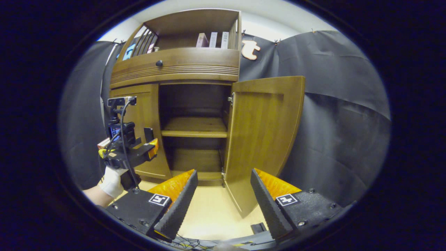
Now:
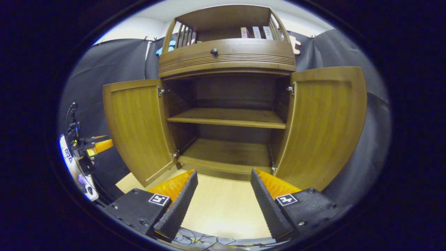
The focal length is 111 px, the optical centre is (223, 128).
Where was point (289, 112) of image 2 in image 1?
[229, 121]
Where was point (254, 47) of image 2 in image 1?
[199, 58]
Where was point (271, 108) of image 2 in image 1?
[219, 116]
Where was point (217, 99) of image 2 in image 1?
[166, 108]
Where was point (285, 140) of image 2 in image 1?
[227, 148]
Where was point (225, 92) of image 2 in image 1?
[173, 100]
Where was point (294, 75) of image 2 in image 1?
[234, 85]
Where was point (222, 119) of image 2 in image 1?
[167, 130]
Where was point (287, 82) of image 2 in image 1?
[229, 92]
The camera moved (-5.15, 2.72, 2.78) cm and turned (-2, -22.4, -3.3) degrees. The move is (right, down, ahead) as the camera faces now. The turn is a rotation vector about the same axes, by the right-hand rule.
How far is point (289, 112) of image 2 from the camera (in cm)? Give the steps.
In image 1: (229, 121)
Lens distortion: too large to triangulate
Depth by eye ≈ 33.0 cm
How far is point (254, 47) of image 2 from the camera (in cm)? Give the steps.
In image 1: (199, 58)
Lens distortion: too large to triangulate
Depth by eye ≈ 27.5 cm
